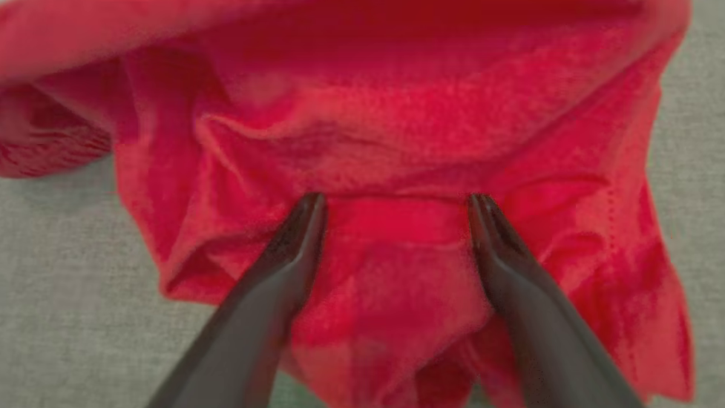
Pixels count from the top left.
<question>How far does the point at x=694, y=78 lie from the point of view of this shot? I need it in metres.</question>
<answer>0.106 m</answer>
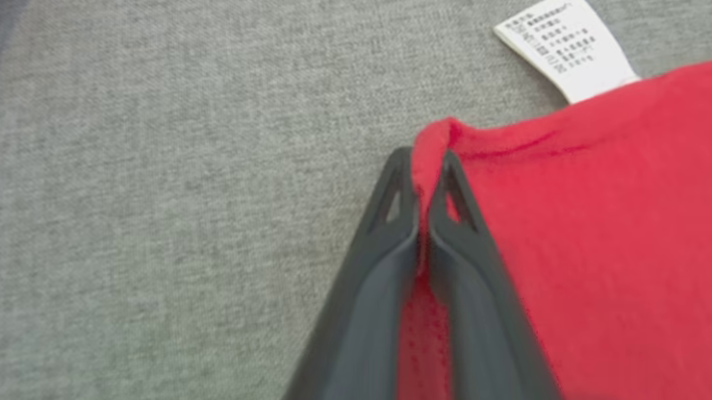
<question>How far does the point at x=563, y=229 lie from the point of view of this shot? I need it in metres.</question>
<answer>0.104 m</answer>
